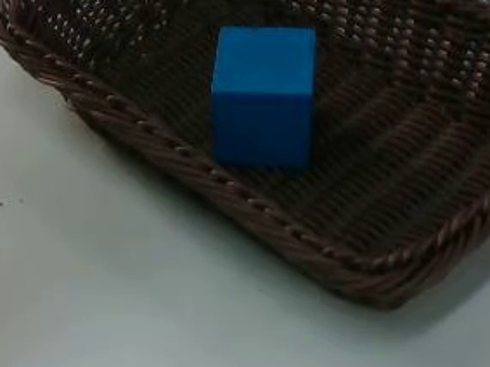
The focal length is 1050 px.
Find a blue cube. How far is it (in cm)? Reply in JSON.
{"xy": [264, 96], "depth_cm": 51.2}
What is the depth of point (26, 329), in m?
0.502
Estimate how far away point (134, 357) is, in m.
0.487
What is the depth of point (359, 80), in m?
0.590
